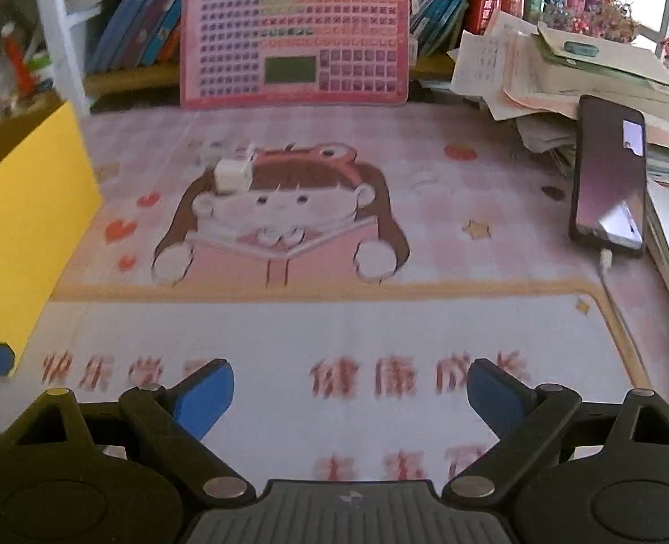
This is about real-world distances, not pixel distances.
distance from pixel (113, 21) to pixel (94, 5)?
5.1 centimetres
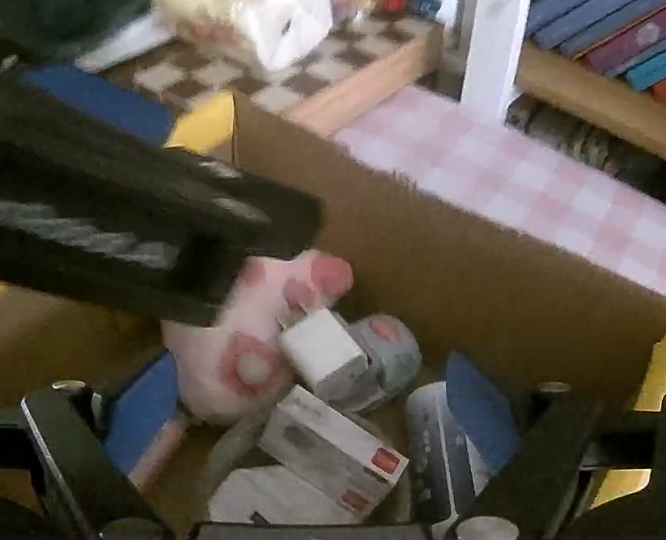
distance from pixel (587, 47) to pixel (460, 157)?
18.1 centimetres
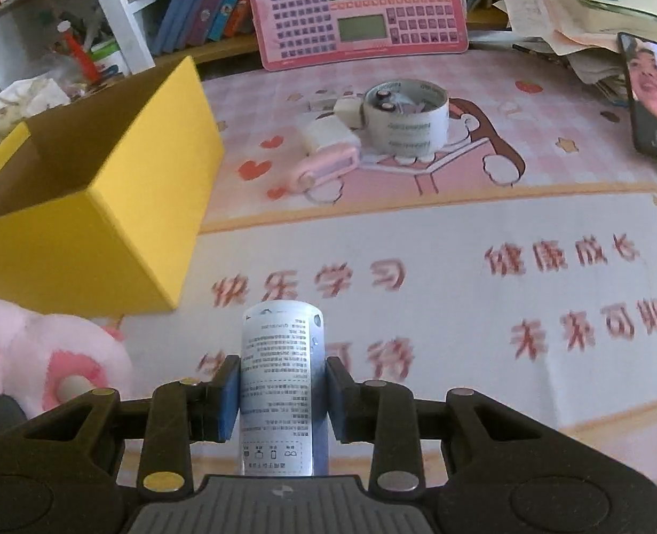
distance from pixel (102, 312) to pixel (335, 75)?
42.9 centimetres
